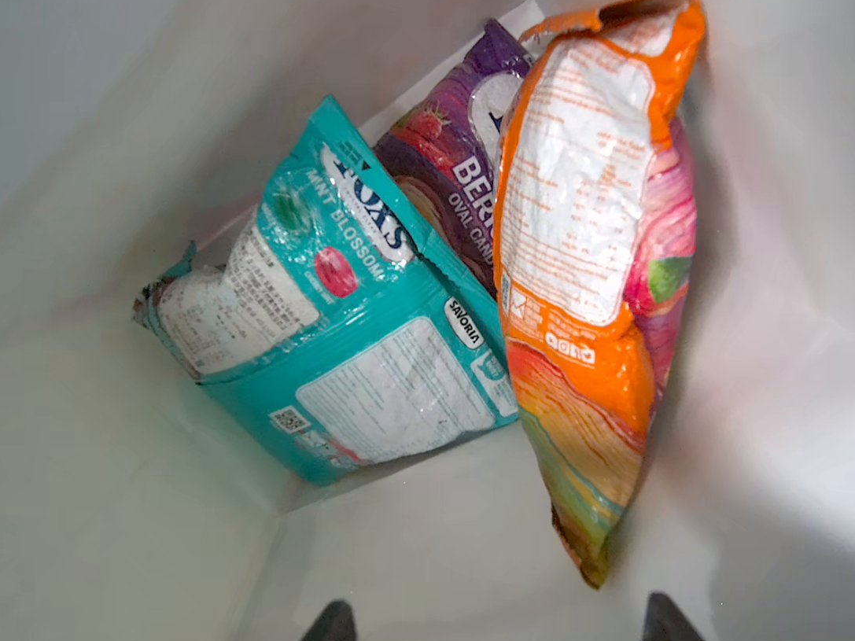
Input: If a robot sorting these two by position mixed up its rule and ordered them right-to-left instead of left-to-right, which comes first, the teal packet at (338,336) or the orange packet at (595,228)?
Output: The orange packet.
Input: If a background remover erased everything farther away than the nearer of the orange packet at (595,228) and the teal packet at (338,336), would the orange packet at (595,228) be erased?
Output: No.
Input: If a ripple spread out evenly in all directions from the camera, which object would it pass first, the orange packet at (595,228) or the teal packet at (338,336)?
Output: The orange packet.
Input: Turning the image 90 degrees counterclockwise, in which half would the orange packet at (595,228) land, bottom or top?
Output: Top.
